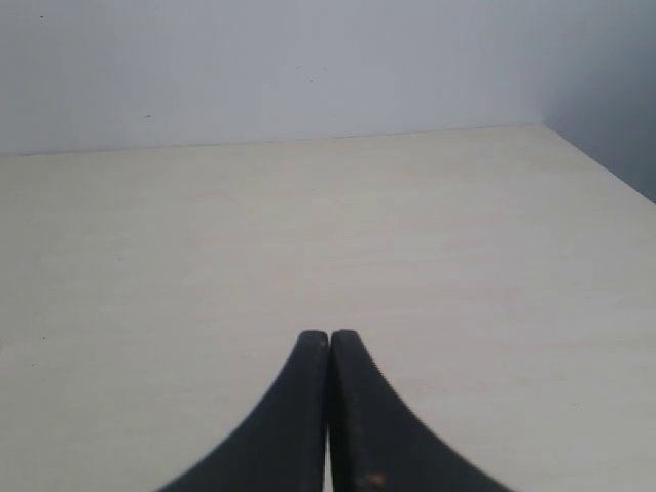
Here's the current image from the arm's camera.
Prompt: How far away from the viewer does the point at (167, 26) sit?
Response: 56.4 cm

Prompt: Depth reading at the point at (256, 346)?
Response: 37.2 cm

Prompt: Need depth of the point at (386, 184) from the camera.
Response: 57.1 cm

